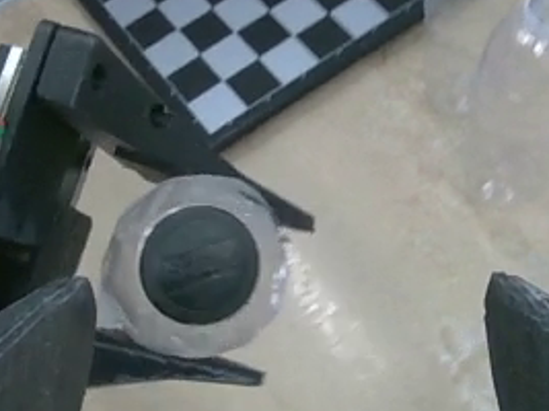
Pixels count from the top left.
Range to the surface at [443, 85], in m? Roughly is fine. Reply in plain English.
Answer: The depth is 0.62 metres.
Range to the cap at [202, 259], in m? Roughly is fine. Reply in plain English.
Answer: The depth is 0.22 metres.
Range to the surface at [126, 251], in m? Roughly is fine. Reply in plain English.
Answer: The depth is 0.24 metres.
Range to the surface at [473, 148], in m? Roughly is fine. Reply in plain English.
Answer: The depth is 0.56 metres.
